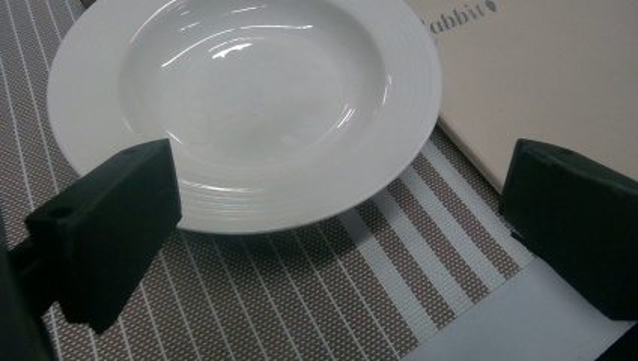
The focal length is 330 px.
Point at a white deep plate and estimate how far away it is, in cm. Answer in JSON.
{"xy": [285, 86], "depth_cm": 21.1}
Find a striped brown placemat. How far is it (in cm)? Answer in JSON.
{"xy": [339, 289], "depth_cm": 15.9}
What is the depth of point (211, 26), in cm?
22.3
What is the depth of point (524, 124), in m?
0.211
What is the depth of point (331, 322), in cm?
15.2
